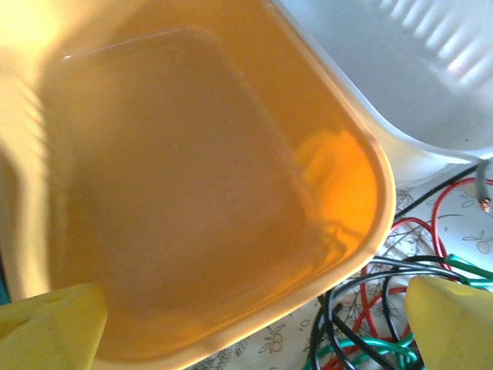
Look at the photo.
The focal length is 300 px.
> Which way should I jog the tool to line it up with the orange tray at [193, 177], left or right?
left
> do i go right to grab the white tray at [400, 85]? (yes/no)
yes
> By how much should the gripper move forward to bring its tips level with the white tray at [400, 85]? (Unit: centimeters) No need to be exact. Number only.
19
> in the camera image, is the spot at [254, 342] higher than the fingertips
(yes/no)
no
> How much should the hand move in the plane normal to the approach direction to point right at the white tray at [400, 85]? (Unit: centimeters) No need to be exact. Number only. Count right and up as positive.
12, 4
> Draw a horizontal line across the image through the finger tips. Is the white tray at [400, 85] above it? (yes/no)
yes
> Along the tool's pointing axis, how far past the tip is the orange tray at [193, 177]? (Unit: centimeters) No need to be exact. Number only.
11
